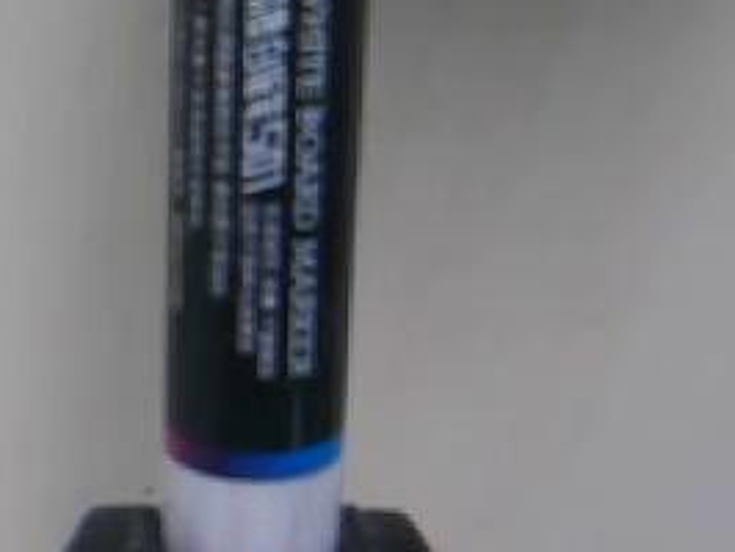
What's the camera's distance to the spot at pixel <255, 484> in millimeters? 100
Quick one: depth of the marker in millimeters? 94
